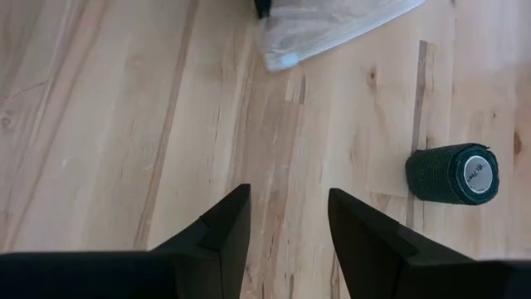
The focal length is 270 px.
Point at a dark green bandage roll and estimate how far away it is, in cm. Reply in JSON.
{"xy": [453, 174], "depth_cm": 21.0}
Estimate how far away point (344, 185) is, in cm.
24.1
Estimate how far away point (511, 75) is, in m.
0.303
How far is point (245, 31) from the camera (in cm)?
23.4
